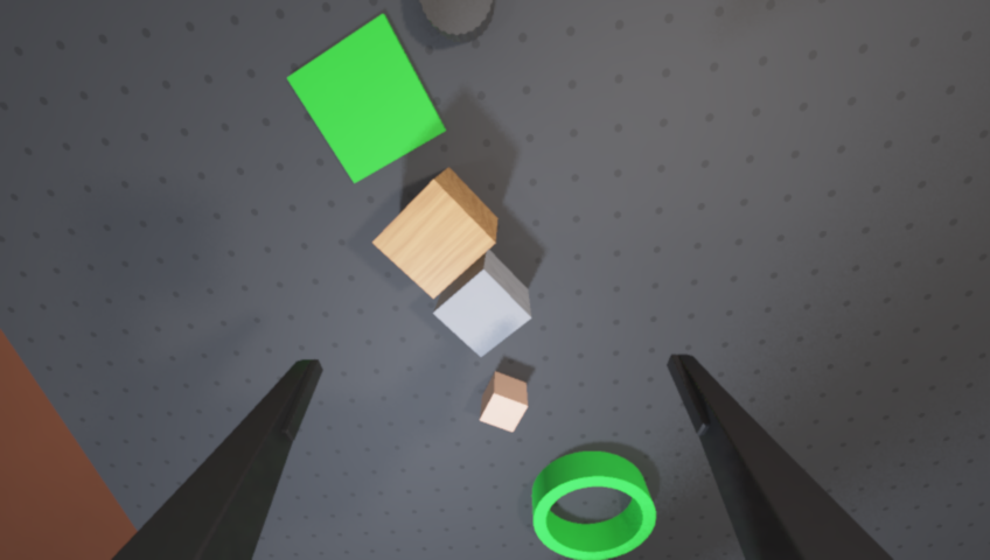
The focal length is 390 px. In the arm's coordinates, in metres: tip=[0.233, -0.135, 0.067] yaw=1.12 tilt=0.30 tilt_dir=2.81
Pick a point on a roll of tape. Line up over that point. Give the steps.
Roll of tape: pixel (599, 533)
Where the gripper would land: (500, 240)
Offset right in the image ≈ 0.084 m
Offset up in the image ≈ -0.259 m
Image right, in the arm's axes = (cos(yaw), sin(yaw)) = (cos(1.12), sin(1.12)) = (0.436, 0.900)
Image up, in the arm's axes = (-sin(yaw), cos(yaw)) = (-0.900, 0.436)
Move = offset right · image right + offset up · image up = 0.084 · (0.436, 0.900) + (-0.259) · (-0.900, 0.436) = (0.270, -0.037) m
New position = tip + move = (0.233, -0.135) + (0.270, -0.037) = (0.503, -0.172) m
Distance to move = √(0.270² + (-0.037)²) = 0.273 m
Lined up before the move (within 0.02 m)? 0.273 ≥ 0.02, so no
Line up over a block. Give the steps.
Block: pixel (439, 233)
Where the gripper would land: (500, 240)
Offset right in the image ≈ -0.029 m
Offset up in the image ≈ 0.018 m
Image right, in the arm's axes = (cos(yaw), sin(yaw)) = (cos(1.12), sin(1.12)) = (0.436, 0.900)
Image up, in the arm's axes = (-sin(yaw), cos(yaw)) = (-0.900, 0.436)
Move = offset right · image right + offset up · image up = -0.029 · (0.436, 0.900) + 0.018 · (-0.900, 0.436) = (-0.029, -0.018) m
New position = tip + move = (0.233, -0.135) + (-0.029, -0.018) = (0.204, -0.153) m
Distance to move = √((-0.029)² + (-0.018)²) = 0.034 m
Lined up before the move (within 0.02 m)? 0.034 ≥ 0.02, so no
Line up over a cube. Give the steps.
Cube: pixel (483, 303)
Where the gripper would land: (500, 240)
Offset right in the image ≈ -0.009 m
Offset up in the image ≈ -0.025 m
Image right, in the arm's axes = (cos(yaw), sin(yaw)) = (cos(1.12), sin(1.12)) = (0.436, 0.900)
Image up, in the arm's axes = (-sin(yaw), cos(yaw)) = (-0.900, 0.436)
Move = offset right · image right + offset up · image up = -0.009 · (0.436, 0.900) + (-0.025) · (-0.900, 0.436) = (0.019, -0.019) m
New position = tip + move = (0.233, -0.135) + (0.019, -0.019) = (0.252, -0.154) m
Distance to move = √(0.019² + (-0.019)²) = 0.027 m
Lined up before the move (within 0.02 m)? 0.027 ≥ 0.02, so no
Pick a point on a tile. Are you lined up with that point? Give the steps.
Tile: pixel (368, 99)
Where the gripper would land: (500, 240)
Offset right in the image ≈ -0.072 m
Offset up in the image ≈ 0.081 m
Image right, in the arm's axes = (cos(yaw), sin(yaw)) = (cos(1.12), sin(1.12)) = (0.436, 0.900)
Image up, in the arm's axes = (-sin(yaw), cos(yaw)) = (-0.900, 0.436)
Move = offset right · image right + offset up · image up = -0.072 · (0.436, 0.900) + 0.081 · (-0.900, 0.436) = (-0.104, -0.029) m
New position = tip + move = (0.233, -0.135) + (-0.104, -0.029) = (0.129, -0.164) m
Distance to move = √((-0.104)² + (-0.029)²) = 0.108 m
Lined up (within 0.02 m)? 0.108 ≥ 0.02, so no
